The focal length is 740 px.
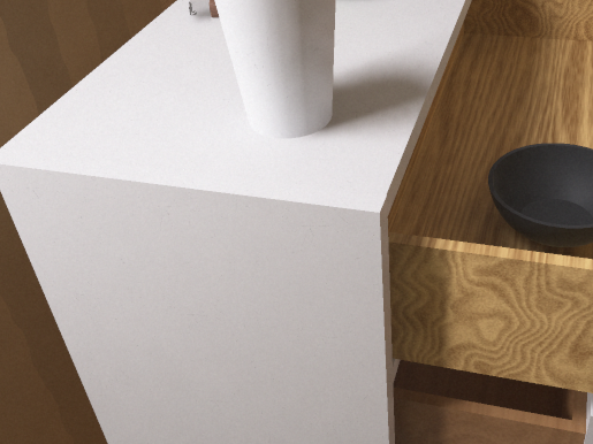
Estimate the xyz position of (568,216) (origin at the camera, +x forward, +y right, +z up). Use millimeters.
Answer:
(510, 194, 4)

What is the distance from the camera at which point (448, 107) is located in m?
0.653

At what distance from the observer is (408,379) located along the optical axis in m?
0.578

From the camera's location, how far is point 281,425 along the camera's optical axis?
47.4 cm

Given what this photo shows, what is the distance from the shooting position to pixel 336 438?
464 mm

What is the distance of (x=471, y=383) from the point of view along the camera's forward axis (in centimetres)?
56.7

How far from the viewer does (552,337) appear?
38.3 centimetres

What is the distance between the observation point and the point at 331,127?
40.5 cm

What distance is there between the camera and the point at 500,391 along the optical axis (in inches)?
21.96

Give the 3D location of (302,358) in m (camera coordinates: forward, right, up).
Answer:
(0.425, 0.004, -0.078)

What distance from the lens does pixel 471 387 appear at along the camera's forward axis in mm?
564
